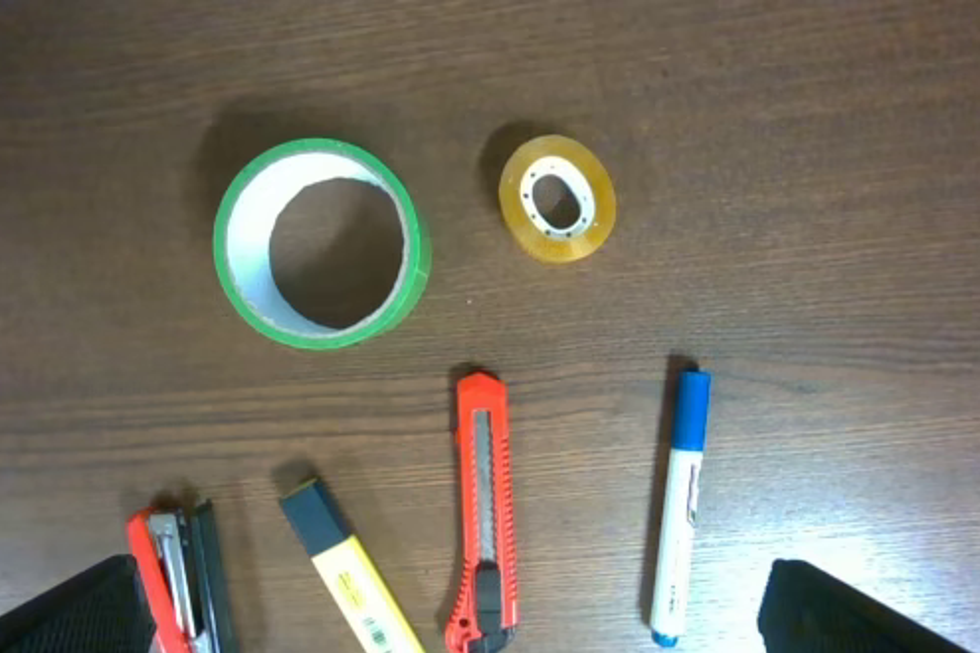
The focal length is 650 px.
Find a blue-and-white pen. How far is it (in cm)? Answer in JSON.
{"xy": [670, 604], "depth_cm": 31.8}
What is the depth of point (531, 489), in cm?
32.8
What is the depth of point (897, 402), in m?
0.315
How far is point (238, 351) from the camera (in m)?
0.331
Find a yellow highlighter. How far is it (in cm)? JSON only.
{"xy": [339, 557], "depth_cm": 32.0}
